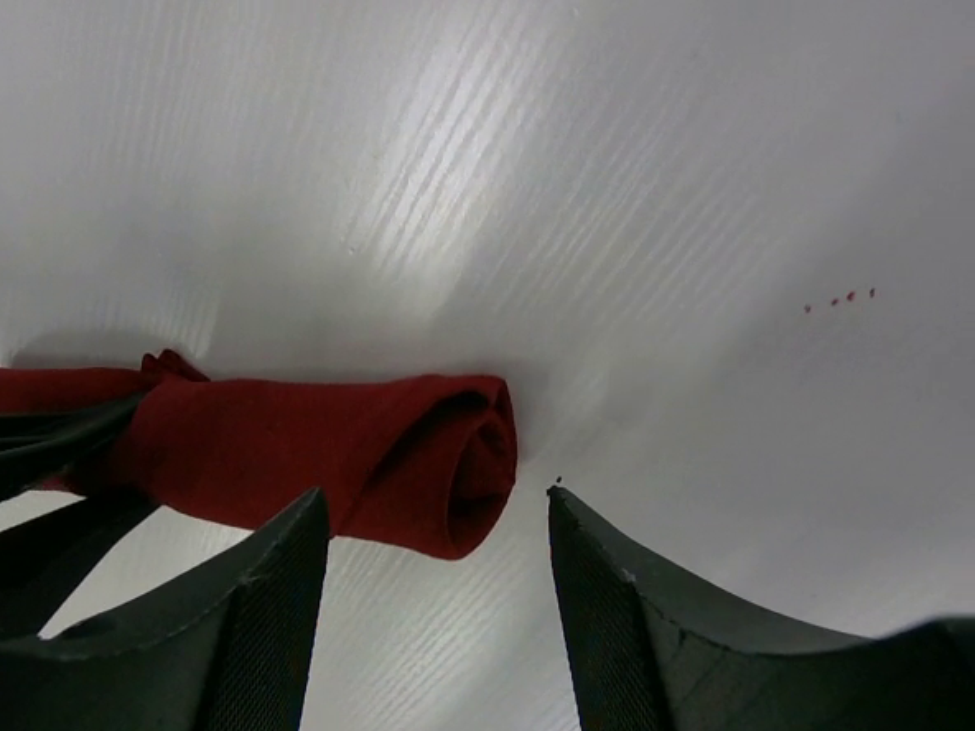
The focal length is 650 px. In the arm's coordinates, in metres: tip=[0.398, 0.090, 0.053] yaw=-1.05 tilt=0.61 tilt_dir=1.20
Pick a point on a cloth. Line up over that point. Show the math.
Cloth: at (409, 456)
Where the gripper would land: (458, 461)
Error right in the picture ≈ -0.013 m
Error up in the picture ≈ -0.001 m
Picture right, in the arm's axes = (cos(yaw), sin(yaw)) = (cos(-1.05), sin(-1.05)) = (0.498, -0.867)
Picture up, in the arm's axes = (-sin(yaw), cos(yaw)) = (0.867, 0.498)
Move = error right × picture right + error up × picture up = -0.013 × (0.498, -0.867) + (-0.001) × (0.867, 0.498) = (-0.007, 0.011) m
Goal = tip + move = (0.398, 0.090) + (-0.007, 0.011) = (0.391, 0.101) m
Distance to move = √((-0.007)² + 0.011²) = 0.013 m
Already lined up (within 0.02 m)? 0.013 < 0.02, so yes
